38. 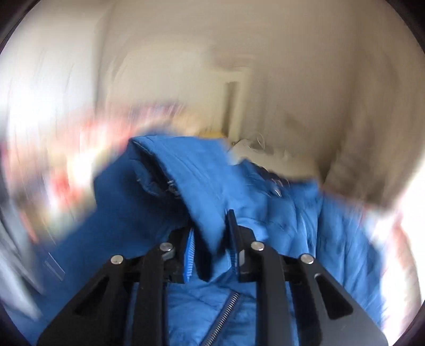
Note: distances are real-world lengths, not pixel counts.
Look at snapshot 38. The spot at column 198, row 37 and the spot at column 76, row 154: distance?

About 108.5 centimetres

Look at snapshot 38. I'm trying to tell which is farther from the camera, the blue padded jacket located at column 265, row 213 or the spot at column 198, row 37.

The spot at column 198, row 37

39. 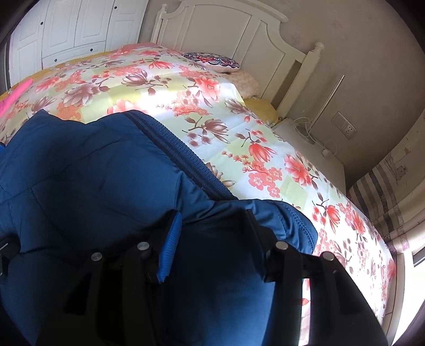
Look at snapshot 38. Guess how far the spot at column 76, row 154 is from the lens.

About 36.4 centimetres

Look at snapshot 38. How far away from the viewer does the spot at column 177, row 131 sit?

About 93.0 centimetres

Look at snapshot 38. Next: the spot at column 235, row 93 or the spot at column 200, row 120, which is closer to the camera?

The spot at column 235, row 93

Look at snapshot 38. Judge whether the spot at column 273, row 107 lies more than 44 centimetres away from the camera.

Yes

